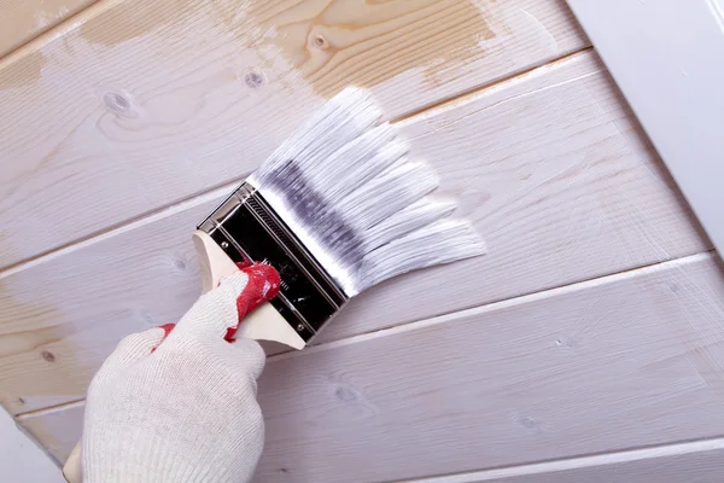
The metal ferrule — how long is it? Use a full sentence.
The estimated length of the metal ferrule is 98 millimeters.
What's the distance to the metal ferrule from the camera position? Use a full sentence.
From the viewpoint of this photo, the metal ferrule is 763 millimeters away.
